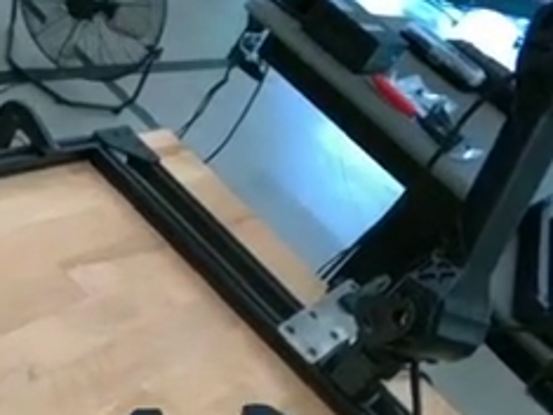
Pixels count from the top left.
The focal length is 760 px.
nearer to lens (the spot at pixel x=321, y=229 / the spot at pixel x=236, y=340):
spot at pixel x=236, y=340
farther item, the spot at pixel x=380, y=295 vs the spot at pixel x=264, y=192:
spot at pixel x=264, y=192
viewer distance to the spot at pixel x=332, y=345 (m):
0.790
